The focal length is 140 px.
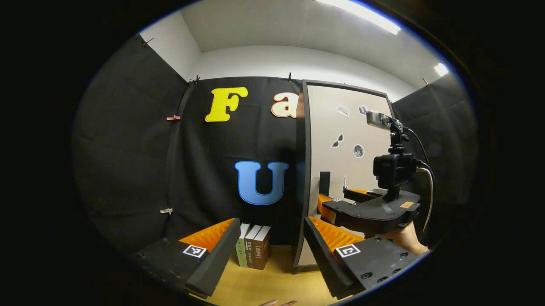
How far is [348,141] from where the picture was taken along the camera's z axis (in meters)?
0.406

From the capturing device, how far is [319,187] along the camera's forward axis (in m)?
0.389

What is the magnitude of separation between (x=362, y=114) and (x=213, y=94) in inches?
39.16

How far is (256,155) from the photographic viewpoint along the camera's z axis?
869 mm

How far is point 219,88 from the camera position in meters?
0.906

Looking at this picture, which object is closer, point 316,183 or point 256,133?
point 316,183

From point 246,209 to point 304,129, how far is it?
2.251 feet

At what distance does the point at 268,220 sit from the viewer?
2.679ft

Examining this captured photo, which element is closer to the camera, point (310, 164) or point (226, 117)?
point (310, 164)

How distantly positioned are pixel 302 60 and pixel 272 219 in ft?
5.215

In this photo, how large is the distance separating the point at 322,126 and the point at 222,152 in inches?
25.81

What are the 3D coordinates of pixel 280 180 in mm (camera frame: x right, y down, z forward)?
(63, 186, 849)

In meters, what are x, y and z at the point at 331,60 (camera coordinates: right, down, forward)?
(0.642, -1.135, 1.009)

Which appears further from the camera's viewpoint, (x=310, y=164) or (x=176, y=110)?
(x=176, y=110)

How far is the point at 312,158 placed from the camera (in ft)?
1.366

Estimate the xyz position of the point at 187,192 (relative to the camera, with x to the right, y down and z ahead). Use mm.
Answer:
(-574, 293, 787)

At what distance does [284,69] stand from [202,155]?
1.040m

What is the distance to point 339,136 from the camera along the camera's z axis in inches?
16.22

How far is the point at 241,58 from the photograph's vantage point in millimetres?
982

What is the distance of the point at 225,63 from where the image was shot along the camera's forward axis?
38.02 inches

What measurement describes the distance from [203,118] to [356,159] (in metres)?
0.961
